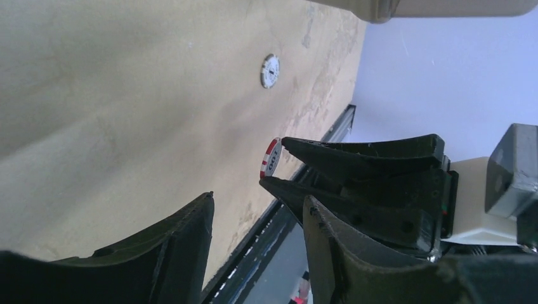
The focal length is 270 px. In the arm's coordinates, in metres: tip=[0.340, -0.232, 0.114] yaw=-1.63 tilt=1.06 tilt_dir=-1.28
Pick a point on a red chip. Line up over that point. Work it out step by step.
Red chip: at (271, 156)
Going straight down, the gripper lands at: (134, 148)
Offset right in the picture: about 0.067 m
Offset up in the picture: about -0.018 m
Picture right, in the arm's axes = (cos(yaw), sin(yaw)) = (cos(-1.63), sin(-1.63)) = (-0.059, -0.998)
Picture up, in the arm's axes = (-sin(yaw), cos(yaw)) = (0.998, -0.059)
Move = offset right * picture right + offset up * picture up = 0.067 * (-0.059, -0.998) + (-0.018) * (0.998, -0.059) = (-0.022, -0.066) m
Target = tip + move = (0.340, -0.232) + (-0.022, -0.066) = (0.318, -0.298) m
Distance to move = sqrt((-0.022)^2 + (-0.066)^2) = 0.070 m
Lined up before moving (within 0.02 m)? 0.070 >= 0.02, so no
